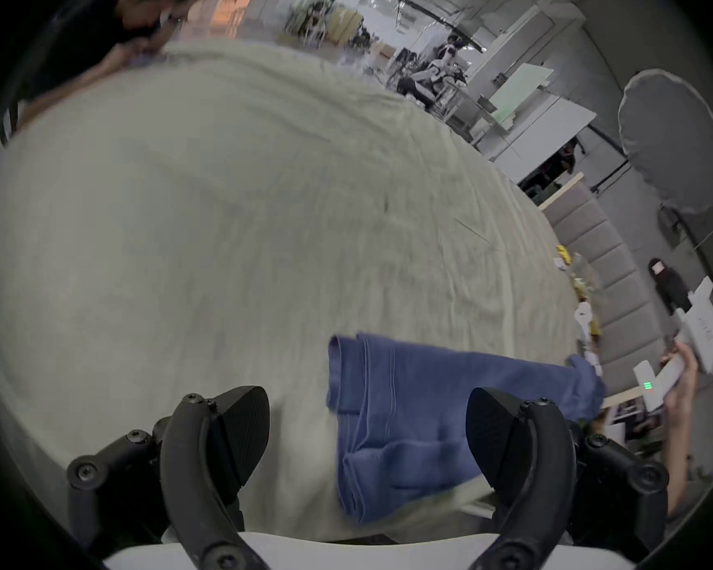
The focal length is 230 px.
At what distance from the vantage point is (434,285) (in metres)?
0.233

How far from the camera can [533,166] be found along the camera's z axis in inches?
79.88

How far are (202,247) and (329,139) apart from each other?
23.1 cm

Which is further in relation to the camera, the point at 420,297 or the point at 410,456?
the point at 420,297

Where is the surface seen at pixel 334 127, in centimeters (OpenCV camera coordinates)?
(-3.7, -24.1, 30.3)

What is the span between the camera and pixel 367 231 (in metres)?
0.221

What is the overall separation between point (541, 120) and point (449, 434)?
3.906 metres

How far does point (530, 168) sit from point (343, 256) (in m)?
3.164

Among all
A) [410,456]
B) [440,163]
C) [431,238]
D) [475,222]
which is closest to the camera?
[410,456]

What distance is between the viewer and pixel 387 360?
0.163 meters

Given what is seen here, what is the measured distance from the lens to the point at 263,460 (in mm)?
99

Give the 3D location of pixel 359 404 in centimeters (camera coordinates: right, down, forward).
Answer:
(0.1, 7.8, 13.9)

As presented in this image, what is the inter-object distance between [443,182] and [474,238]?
0.130 meters

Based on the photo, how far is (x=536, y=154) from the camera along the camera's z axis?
6.566 ft

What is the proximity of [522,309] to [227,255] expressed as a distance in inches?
16.53

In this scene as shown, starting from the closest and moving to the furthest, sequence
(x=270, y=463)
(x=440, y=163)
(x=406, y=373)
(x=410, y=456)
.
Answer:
(x=270, y=463) < (x=410, y=456) < (x=406, y=373) < (x=440, y=163)

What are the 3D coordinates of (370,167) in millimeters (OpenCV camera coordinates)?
(17, -158, 286)

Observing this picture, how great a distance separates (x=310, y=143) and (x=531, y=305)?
0.463m

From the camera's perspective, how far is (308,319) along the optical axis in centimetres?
15.4

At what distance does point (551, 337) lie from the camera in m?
0.364

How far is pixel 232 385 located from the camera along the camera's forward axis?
0.112 meters

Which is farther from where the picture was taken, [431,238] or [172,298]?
[431,238]

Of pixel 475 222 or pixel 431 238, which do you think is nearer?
pixel 431 238
